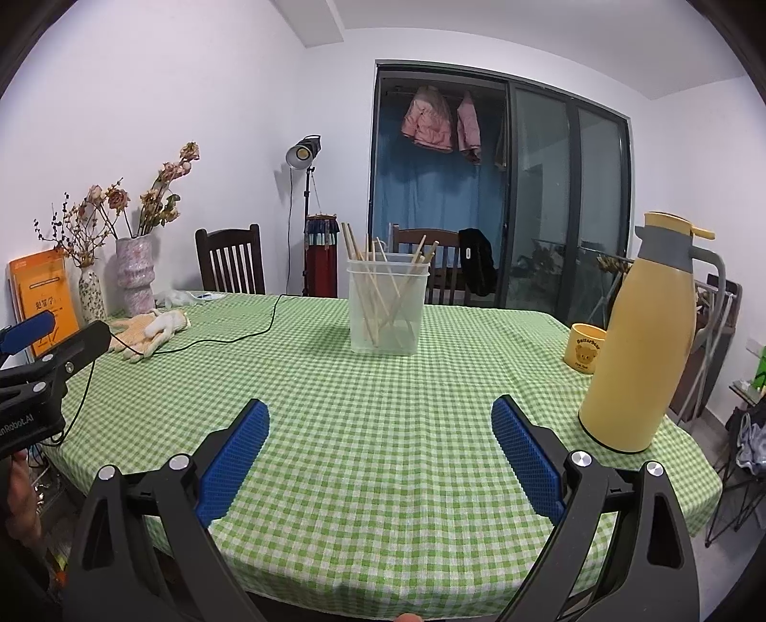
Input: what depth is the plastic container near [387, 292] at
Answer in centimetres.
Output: 52.1 cm
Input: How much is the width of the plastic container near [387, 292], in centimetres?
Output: 13.6 cm
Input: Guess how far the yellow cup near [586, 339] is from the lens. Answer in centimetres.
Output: 47.9 cm
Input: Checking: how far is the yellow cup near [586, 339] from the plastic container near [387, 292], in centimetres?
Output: 40.7 cm
